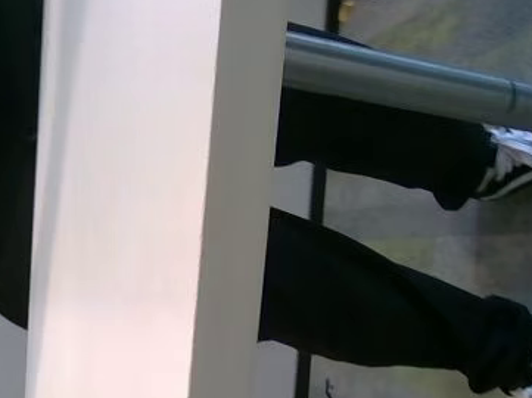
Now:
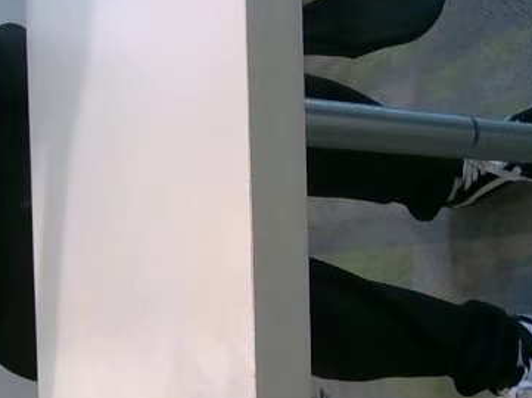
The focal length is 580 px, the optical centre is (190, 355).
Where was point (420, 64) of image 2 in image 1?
[462, 48]
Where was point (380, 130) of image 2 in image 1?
[408, 83]
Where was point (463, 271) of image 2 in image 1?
[485, 268]
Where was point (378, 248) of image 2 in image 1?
[399, 238]
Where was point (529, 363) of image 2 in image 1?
out of view
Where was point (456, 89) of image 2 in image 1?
[497, 76]
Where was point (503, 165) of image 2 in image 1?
out of view
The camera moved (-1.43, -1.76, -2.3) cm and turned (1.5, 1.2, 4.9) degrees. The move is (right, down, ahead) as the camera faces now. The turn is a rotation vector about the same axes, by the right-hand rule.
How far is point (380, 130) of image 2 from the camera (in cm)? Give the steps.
In image 1: (408, 83)
Lens distortion: small
Without the rotation = (408, 83) rotated by (-1.5, -1.2, -4.9) degrees = (369, 86)
Shift in y = 86 − 130 = -44 px
Pixels from centre = 86 − 355 = -269 px
Depth = (focal length × move down − pixels from centre × move ahead) / shift = (580 × (-1.76) − (-269) × (-2.3)) / (-44) = (-1020.8 − 618.7) / (-44) = -1639.5 / (-44) = 37.3 cm
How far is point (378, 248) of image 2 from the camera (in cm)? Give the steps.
In image 1: (399, 238)
Lens distortion: small
Without the rotation = (399, 238) rotated by (-1.5, -1.2, -4.9) degrees = (374, 238)
Shift in y = 238 − 248 = -10 px
Pixels from centre = 238 − 355 = -117 px
Depth = (focal length × move down − pixels from centre × move ahead) / shift = (580 × (-1.76) − (-117) × (-2.3)) / (-10) = (-1020.8 − 269.1) / (-10) = -1289.9 / (-10) = 129.0 cm
